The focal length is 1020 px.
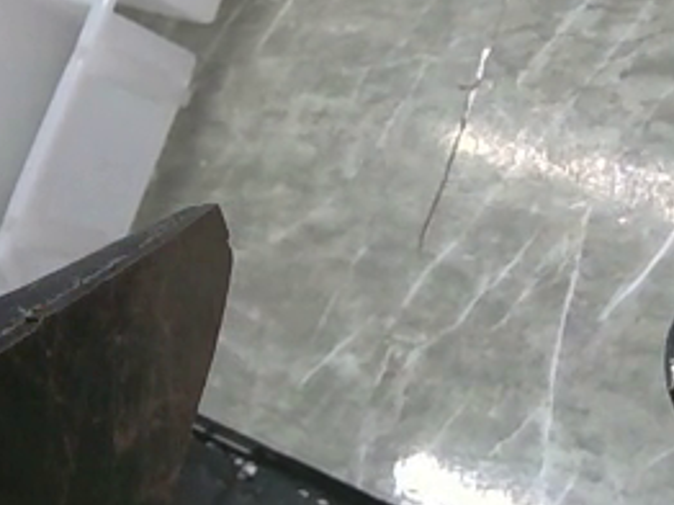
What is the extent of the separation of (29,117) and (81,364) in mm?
550

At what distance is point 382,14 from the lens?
0.520 m

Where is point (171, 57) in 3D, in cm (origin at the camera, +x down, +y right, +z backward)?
(-10.6, -8.8, -56.6)

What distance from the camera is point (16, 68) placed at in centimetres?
61.9

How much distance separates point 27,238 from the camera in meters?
0.527

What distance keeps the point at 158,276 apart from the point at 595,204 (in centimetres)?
32.8

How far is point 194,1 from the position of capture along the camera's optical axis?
1.860 feet

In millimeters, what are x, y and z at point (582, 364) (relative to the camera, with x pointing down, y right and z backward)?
(47, 102, -422)

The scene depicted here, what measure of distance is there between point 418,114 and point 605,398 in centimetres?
16.7

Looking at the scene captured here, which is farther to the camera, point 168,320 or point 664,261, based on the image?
point 664,261

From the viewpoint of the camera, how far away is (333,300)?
0.502m

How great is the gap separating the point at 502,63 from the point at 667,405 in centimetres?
17.7

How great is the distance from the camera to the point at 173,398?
0.459 ft

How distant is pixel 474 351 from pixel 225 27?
248 mm

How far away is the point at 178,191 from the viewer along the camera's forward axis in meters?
0.575

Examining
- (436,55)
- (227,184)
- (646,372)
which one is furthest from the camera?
(227,184)

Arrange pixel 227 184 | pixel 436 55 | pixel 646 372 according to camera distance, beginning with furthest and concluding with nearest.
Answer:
pixel 227 184 → pixel 436 55 → pixel 646 372

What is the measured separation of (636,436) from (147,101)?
1.021 feet

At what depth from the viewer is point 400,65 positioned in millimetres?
507

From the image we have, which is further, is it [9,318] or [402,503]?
[402,503]

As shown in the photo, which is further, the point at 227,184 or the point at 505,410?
the point at 227,184

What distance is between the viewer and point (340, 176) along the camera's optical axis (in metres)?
0.514

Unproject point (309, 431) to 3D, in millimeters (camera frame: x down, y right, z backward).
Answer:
(81, -10, -495)
